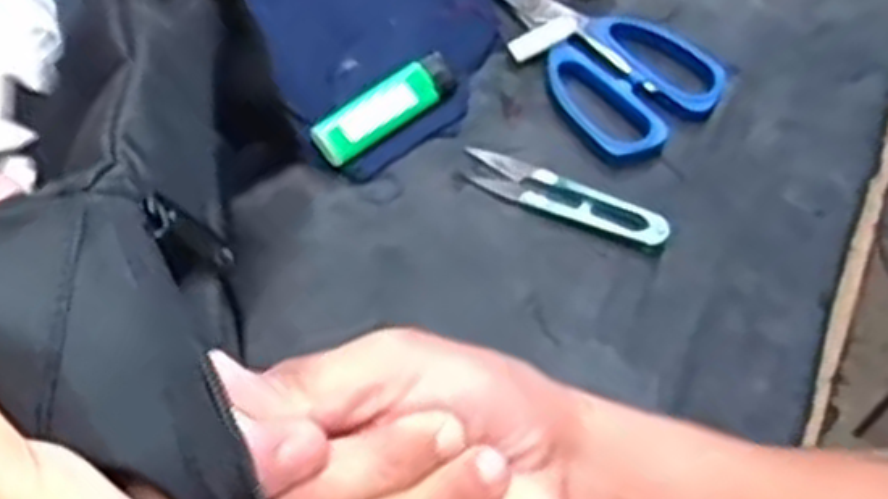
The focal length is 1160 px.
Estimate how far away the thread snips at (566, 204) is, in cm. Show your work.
Opposite edges: (465, 153), (670, 226)
Actual size ~ 10.6 cm
Size in the image = sqrt((670 - 465)**2 + (226 - 153)**2) = 218 px
Depth = focal length * actual size / size in the image = 1160 * 10.6 / 218 = 56.4 cm
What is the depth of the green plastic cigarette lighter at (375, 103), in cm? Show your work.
Opposite edges: (319, 151), (448, 66)
Actual size ~ 7.8 cm
Size in the image = sqrt((448 - 319)**2 + (151 - 66)**2) = 154 px
Depth = focal length * actual size / size in the image = 1160 * 7.8 / 154 = 58.8 cm
